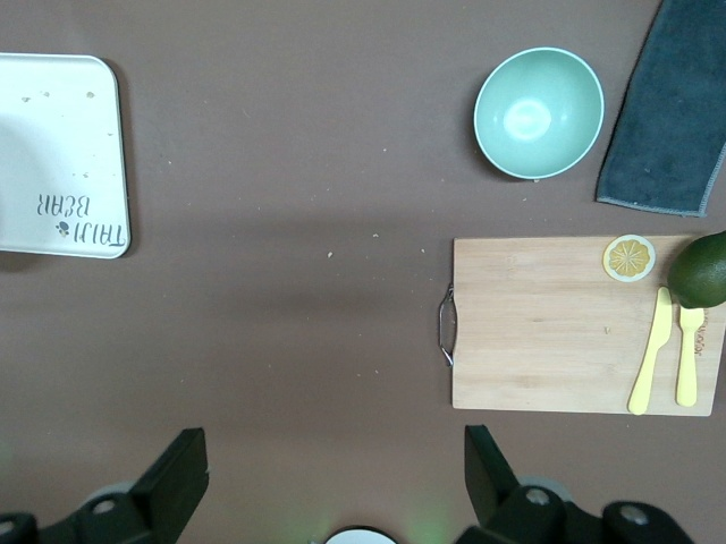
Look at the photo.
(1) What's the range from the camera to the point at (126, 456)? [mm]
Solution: Approximately 714 millimeters
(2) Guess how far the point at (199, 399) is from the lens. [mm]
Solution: Approximately 669 millimeters
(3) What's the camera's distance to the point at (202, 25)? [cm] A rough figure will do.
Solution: Approximately 54 centimeters
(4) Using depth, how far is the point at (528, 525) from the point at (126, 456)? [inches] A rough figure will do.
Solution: Approximately 31 inches
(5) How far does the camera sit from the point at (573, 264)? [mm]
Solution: Approximately 536 millimeters
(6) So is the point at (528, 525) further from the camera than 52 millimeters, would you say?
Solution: Yes
